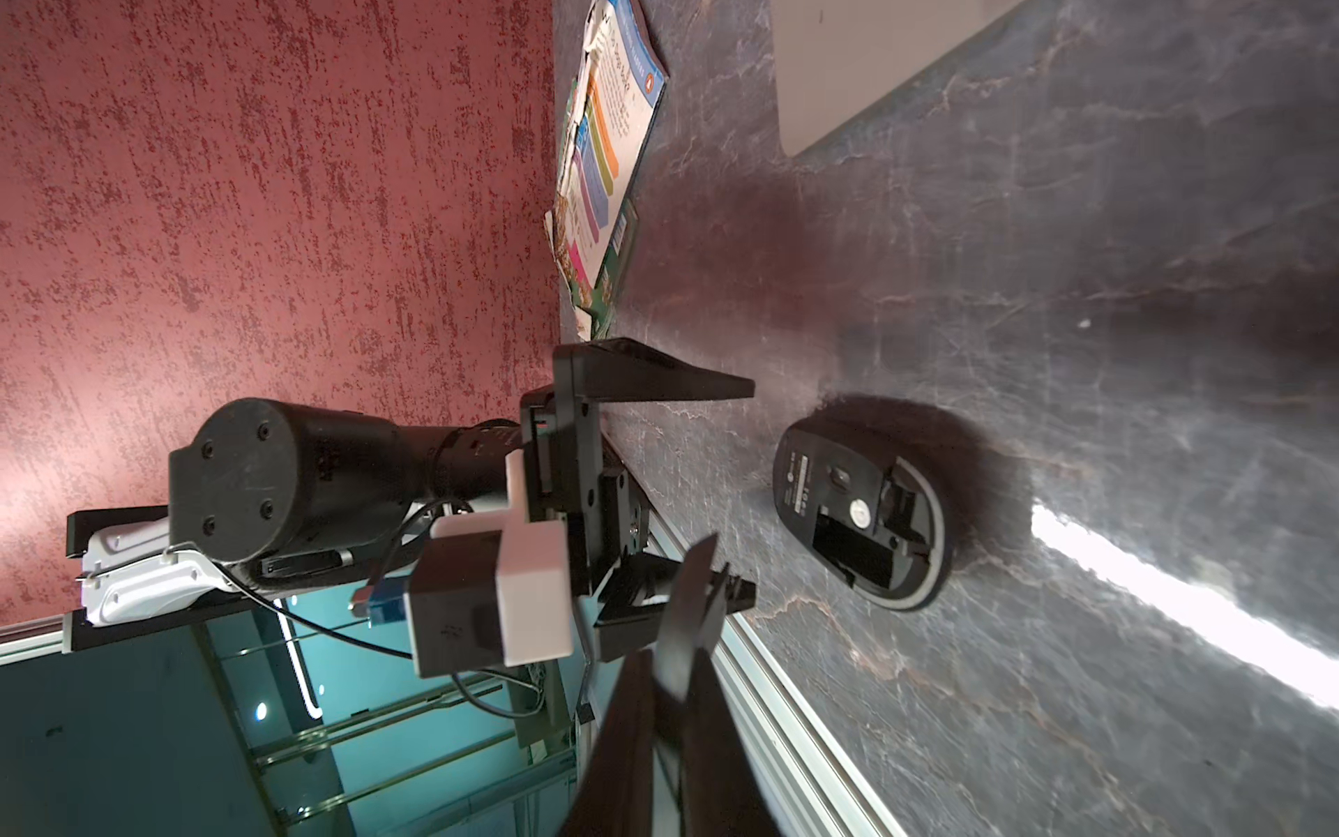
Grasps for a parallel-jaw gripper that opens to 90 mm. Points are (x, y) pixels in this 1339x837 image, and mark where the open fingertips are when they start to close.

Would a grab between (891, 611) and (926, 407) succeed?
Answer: Yes

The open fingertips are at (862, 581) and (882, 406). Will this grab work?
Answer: Yes

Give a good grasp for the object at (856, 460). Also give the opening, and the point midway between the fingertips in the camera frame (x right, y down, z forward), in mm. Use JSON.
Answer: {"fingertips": [[915, 632], [934, 402]], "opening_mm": 89, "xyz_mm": [103, 41, 183]}

